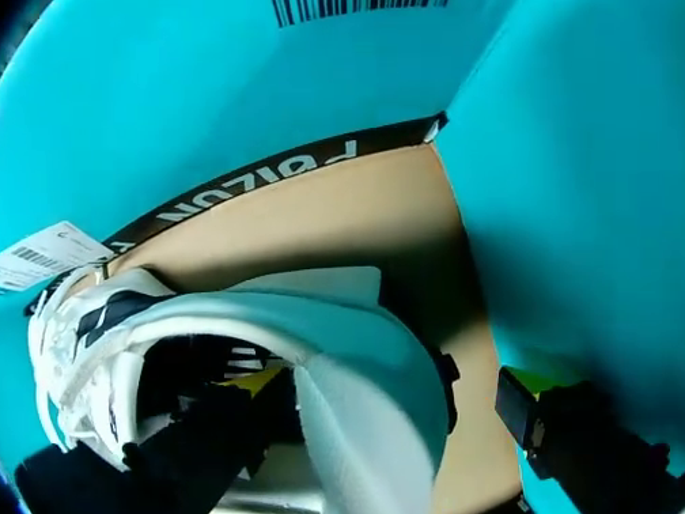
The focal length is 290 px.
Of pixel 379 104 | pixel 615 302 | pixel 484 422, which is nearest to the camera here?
pixel 615 302

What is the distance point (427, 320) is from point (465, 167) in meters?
0.08

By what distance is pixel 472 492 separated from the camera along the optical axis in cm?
13.6

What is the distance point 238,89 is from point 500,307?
14.4cm

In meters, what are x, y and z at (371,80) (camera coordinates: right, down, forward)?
(0.007, -0.059, 0.083)

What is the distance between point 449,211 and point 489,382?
105 millimetres

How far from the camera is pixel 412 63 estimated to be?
0.246 ft

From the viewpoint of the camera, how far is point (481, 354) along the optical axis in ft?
0.47

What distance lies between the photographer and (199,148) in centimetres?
9.3

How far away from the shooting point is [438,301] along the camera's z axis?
147 mm

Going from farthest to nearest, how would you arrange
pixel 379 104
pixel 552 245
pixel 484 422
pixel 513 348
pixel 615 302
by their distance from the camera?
pixel 484 422 > pixel 513 348 > pixel 379 104 > pixel 552 245 > pixel 615 302

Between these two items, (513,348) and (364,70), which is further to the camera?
(513,348)

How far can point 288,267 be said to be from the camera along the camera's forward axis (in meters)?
0.15

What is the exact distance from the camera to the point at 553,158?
0.06m

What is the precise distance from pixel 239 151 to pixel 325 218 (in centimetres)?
6.2

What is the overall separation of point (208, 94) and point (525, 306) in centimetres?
13.8

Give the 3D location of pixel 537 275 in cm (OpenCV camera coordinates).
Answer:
(7.0, 0.6, 8.6)

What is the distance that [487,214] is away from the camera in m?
0.11

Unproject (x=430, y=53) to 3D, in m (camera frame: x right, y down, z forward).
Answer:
(0.024, -0.065, 0.071)

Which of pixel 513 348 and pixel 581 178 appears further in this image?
pixel 513 348

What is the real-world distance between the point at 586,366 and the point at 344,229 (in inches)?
5.10

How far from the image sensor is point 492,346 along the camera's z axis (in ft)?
0.47

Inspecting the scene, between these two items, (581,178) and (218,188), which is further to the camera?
(218,188)
